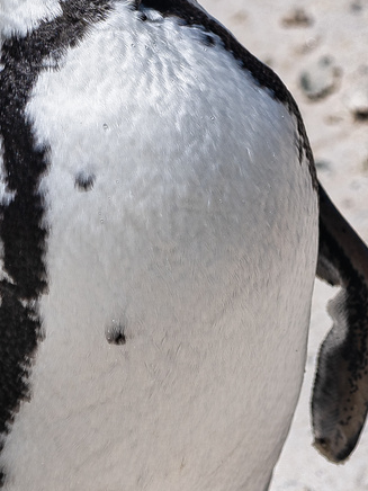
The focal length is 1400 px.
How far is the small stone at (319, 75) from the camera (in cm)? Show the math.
Edges: (301, 90), (337, 67)
True size ≈ 12.7 cm
Apparent size = √((337 − 301)² + (90 − 67)²) = 43 px
Depth = focal length × true size ÷ apparent size = 1400 × 12.7 ÷ 43 = 413.5 cm
